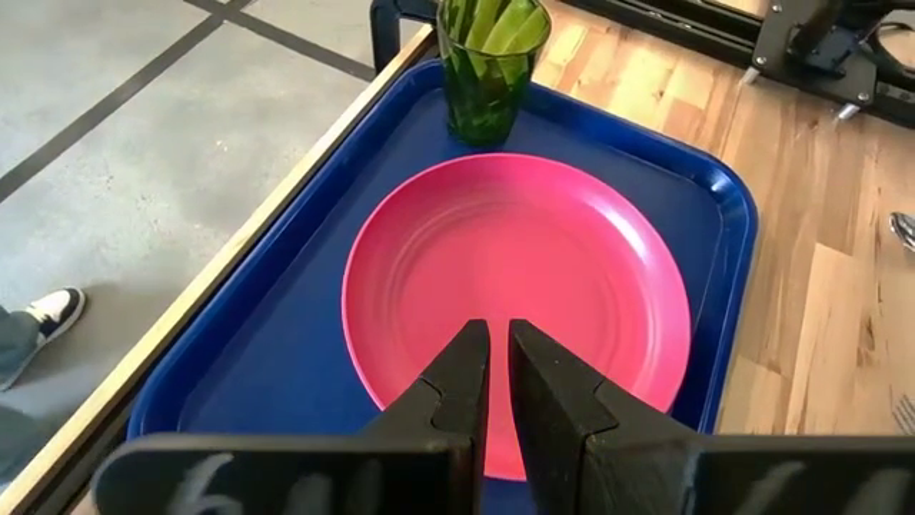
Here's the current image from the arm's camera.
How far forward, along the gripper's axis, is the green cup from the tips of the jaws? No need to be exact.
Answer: 36 cm
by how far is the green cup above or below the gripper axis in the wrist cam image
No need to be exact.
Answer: up by 11 cm
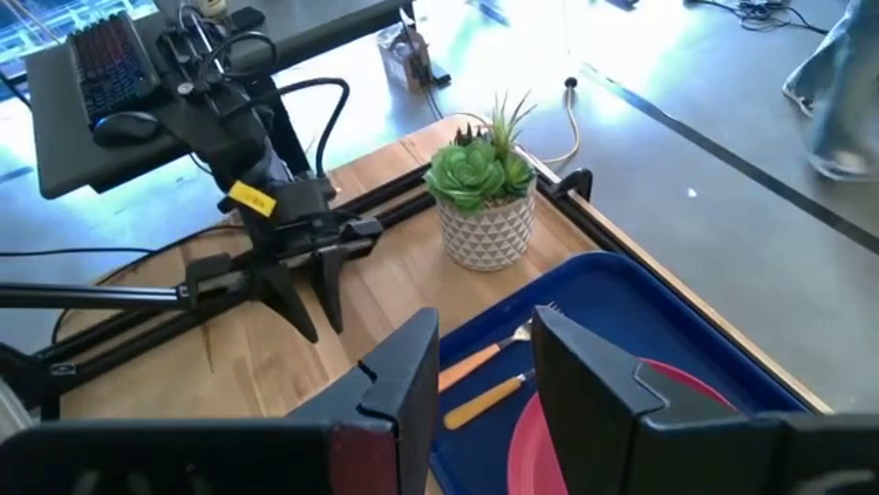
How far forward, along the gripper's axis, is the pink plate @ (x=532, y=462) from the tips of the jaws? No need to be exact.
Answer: 25 cm
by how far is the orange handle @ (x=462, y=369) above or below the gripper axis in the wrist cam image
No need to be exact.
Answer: down by 27 cm
